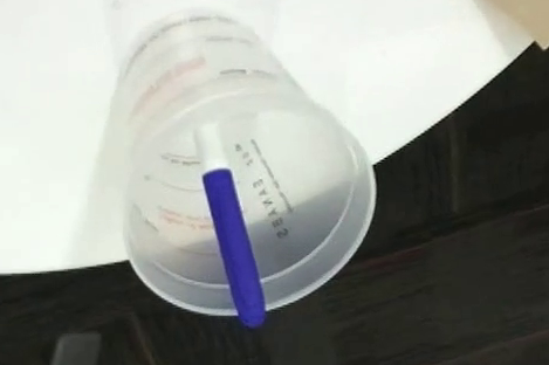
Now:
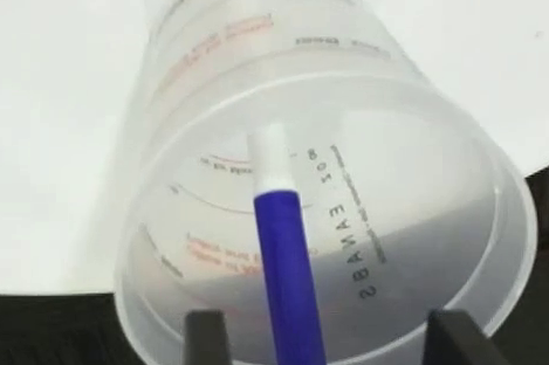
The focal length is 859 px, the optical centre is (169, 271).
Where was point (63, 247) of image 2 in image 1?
[64, 231]
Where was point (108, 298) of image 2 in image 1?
[68, 310]
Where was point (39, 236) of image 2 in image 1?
[45, 225]
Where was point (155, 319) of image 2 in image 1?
[148, 251]
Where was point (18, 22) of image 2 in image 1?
[27, 72]
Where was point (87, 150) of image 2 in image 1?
[78, 158]
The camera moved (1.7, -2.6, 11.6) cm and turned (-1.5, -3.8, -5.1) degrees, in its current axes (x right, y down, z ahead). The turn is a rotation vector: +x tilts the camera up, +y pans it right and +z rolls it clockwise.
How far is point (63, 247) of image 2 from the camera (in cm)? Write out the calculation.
Match in image 1: (64, 231)
Lens distortion: small
Without the rotation = (64, 231) rotated by (1.5, 3.8, 5.1) degrees = (126, 202)
Parallax in x = 126 - 63 = 63 px
Pixels from centre = 126 - 169 = -43 px
Depth = (focal length · move right - pixels from centre · move ahead) / parallax = (859 · 1.7 - (-43) · 11.6) / 63 = (1460.3 - (-498.8)) / 63 = 1959.1 / 63 = 31.1 cm
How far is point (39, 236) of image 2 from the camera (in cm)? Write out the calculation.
Match in image 1: (45, 225)
Lens distortion: small
Without the rotation = (45, 225) rotated by (1.5, 3.8, 5.1) degrees = (108, 195)
Parallax in x = 108 - 39 = 69 px
Pixels from centre = 108 - 169 = -61 px
Depth = (focal length · move right - pixels from centre · move ahead) / parallax = (859 · 1.7 - (-61) · 11.6) / 69 = (1460.3 - (-707.6)) / 69 = 2167.9 / 69 = 31.4 cm
